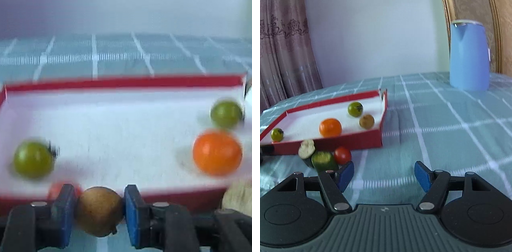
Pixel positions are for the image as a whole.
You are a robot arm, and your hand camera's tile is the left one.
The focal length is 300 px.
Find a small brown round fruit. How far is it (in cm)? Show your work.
Position in the image: (99, 212)
Edges: (92, 235), (106, 187)
Span in pixels = sqrt((106 - 92)^2 + (235 - 187)^2) = 50 px
True span: about 2.3 cm
Distance = focal length * true span / span in pixels = 300 * 2.3 / 50 = 13.8 cm
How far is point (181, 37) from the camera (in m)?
0.661
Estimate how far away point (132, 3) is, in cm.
111.0
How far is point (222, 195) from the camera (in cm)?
19.3
